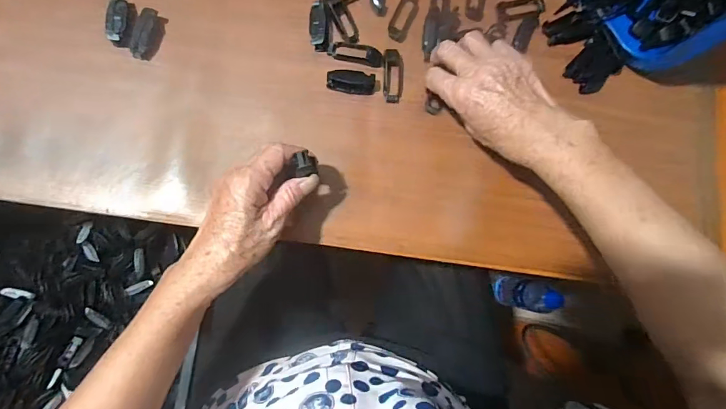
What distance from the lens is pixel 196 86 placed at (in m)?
0.42

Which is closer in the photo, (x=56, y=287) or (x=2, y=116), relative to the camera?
(x=2, y=116)

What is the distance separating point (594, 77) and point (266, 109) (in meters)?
0.34

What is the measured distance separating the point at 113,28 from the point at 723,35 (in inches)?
21.81

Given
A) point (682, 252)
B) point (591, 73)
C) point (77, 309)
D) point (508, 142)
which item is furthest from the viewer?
point (77, 309)

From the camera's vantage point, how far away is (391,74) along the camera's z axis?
0.43 meters

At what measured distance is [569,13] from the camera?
1.517 feet

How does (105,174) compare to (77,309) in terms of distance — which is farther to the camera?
(77,309)

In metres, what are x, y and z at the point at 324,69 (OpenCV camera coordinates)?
(-0.040, -0.139, 0.425)

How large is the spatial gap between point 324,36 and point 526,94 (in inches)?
7.97

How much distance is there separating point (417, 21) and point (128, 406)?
431mm

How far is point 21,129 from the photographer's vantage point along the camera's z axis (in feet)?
1.25

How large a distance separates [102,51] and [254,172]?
23.8 cm

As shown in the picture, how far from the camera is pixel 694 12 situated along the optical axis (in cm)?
40.7

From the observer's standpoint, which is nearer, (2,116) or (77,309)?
(2,116)

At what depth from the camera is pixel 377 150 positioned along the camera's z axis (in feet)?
1.39

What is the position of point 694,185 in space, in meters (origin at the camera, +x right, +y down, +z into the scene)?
(0.352, -0.021, 0.467)

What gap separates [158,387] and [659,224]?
37.9 centimetres

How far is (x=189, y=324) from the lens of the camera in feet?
1.02

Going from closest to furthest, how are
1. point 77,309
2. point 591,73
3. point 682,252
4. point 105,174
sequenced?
point 682,252 → point 105,174 → point 591,73 → point 77,309

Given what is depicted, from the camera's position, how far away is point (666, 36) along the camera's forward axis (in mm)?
423

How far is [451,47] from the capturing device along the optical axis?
0.38m

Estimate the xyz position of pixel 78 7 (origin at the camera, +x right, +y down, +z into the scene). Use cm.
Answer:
(-29.2, -20.2, 40.9)
